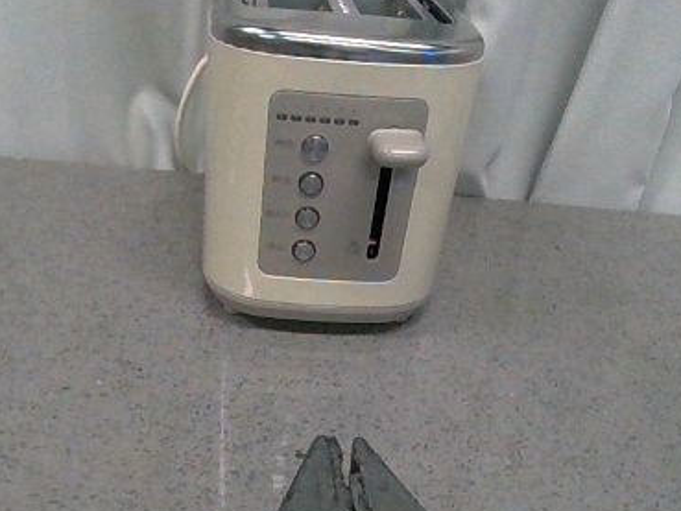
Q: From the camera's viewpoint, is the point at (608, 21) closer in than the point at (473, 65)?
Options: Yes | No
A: No
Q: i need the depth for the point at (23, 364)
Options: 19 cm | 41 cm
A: 41 cm
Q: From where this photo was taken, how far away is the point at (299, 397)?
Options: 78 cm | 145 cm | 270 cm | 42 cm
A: 42 cm
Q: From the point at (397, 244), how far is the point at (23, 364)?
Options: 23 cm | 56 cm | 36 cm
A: 23 cm
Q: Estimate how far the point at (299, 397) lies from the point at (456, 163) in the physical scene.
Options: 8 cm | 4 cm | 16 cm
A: 16 cm
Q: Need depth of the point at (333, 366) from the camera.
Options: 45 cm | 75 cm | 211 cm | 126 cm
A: 45 cm
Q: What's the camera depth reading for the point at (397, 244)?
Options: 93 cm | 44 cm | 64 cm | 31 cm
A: 44 cm
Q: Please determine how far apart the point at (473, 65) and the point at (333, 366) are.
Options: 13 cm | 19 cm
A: 19 cm
